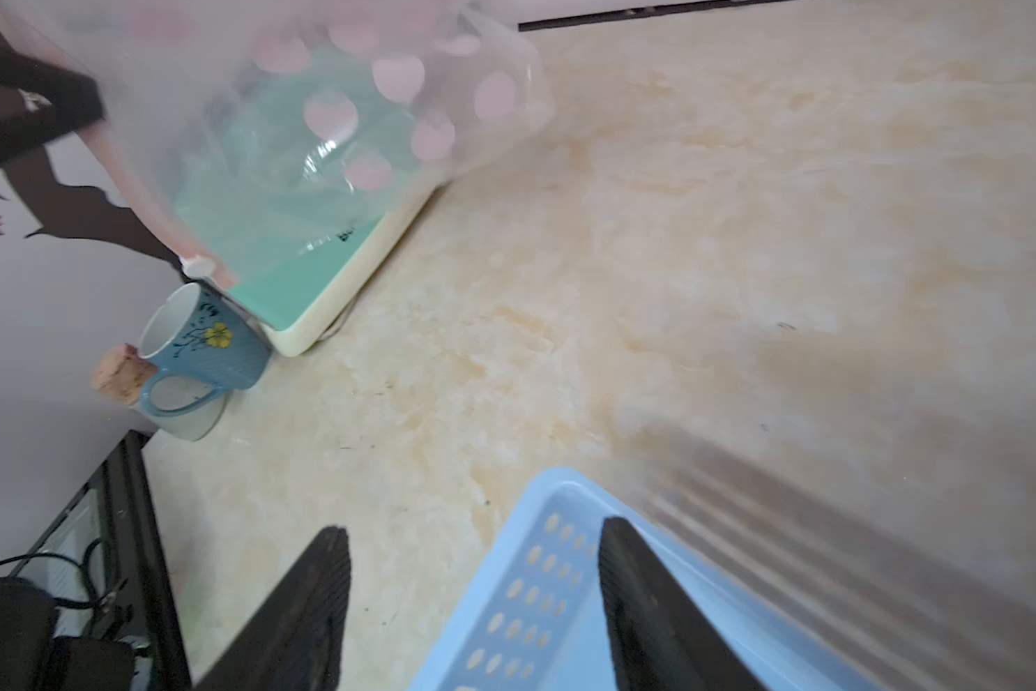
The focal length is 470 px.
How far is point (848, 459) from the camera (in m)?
0.222
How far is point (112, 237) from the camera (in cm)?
54.5
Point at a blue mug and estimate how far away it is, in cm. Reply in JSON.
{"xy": [200, 343], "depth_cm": 45.6}
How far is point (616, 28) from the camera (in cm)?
53.6
